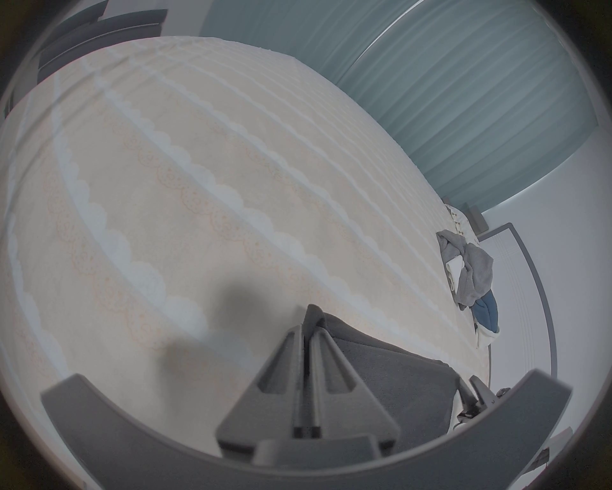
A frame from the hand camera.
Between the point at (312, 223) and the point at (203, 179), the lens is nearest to the point at (203, 179).
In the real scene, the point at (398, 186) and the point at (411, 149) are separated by 109cm, point to point.
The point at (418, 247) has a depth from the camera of 28cm.
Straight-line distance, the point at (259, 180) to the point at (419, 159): 148cm.
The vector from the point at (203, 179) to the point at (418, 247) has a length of 35cm.
